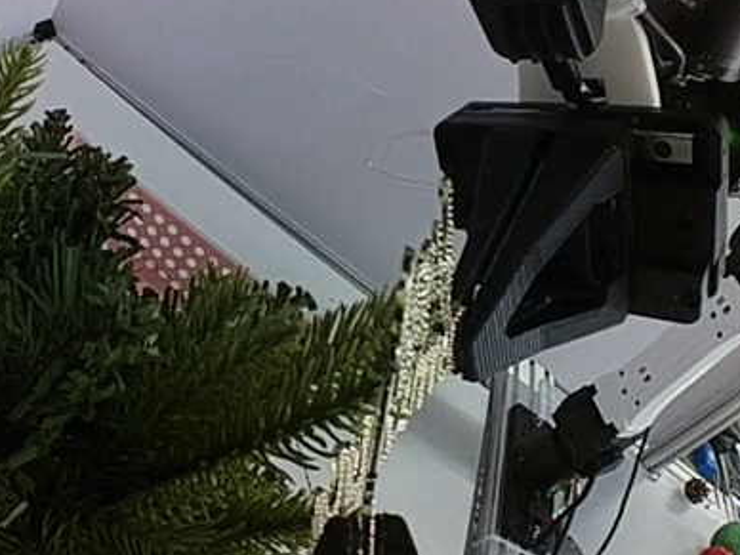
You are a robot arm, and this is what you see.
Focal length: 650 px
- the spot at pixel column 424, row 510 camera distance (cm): 61.1
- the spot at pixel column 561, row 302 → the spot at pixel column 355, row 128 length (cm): 56.4
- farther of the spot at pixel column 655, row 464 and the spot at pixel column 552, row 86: spot at pixel column 655, row 464
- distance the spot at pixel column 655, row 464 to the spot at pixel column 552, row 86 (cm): 85.8
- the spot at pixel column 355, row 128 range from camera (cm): 72.7
